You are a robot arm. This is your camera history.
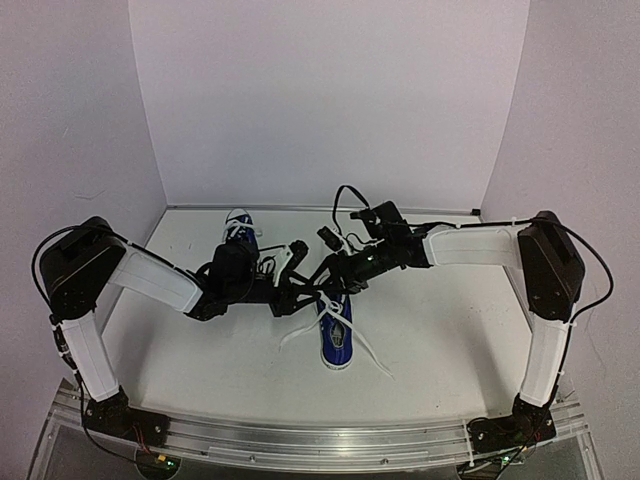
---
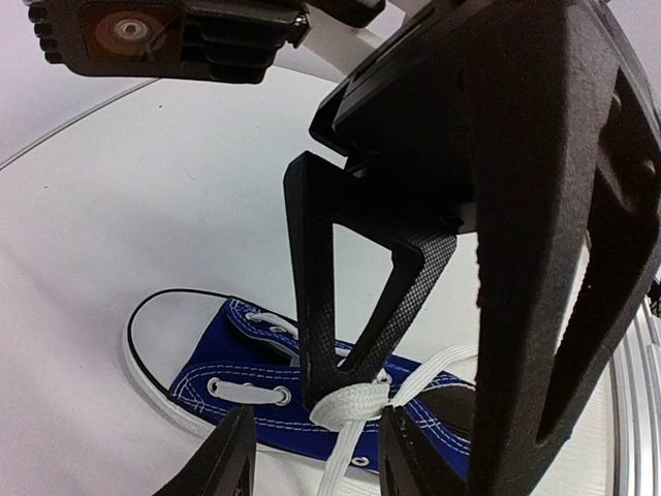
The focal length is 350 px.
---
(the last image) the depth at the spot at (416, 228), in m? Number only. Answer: 0.120
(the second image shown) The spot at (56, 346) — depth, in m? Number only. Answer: 0.190
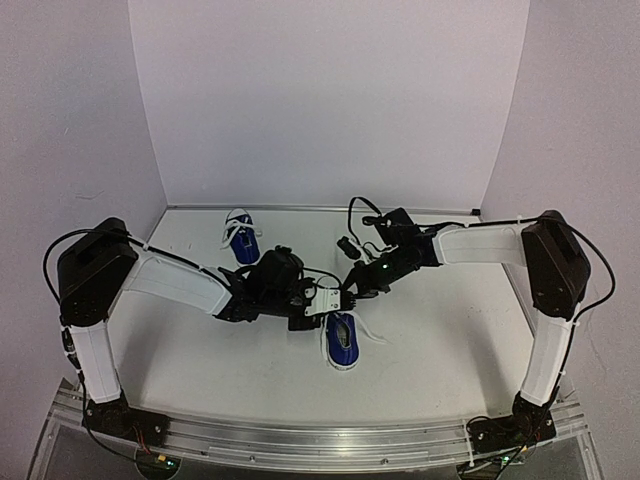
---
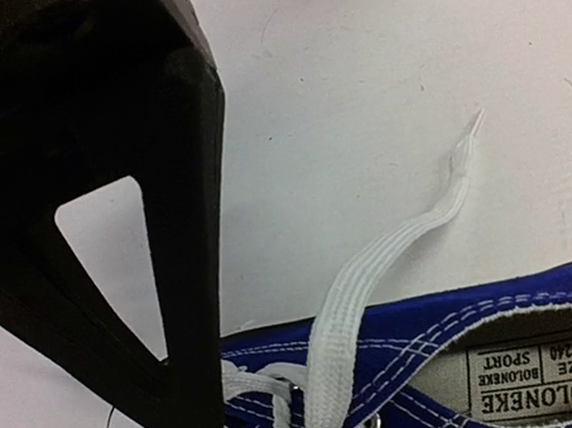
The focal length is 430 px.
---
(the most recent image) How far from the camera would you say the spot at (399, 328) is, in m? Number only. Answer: 0.105
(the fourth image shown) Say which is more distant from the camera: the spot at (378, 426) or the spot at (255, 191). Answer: spot at (255, 191)
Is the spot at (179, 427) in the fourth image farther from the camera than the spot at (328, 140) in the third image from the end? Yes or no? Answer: no
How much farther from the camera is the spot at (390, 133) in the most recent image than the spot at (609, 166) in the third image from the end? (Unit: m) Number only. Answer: 0.154
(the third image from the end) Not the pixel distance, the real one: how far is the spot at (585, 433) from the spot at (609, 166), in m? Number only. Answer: 0.281
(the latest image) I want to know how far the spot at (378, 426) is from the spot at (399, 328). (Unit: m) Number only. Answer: 0.026
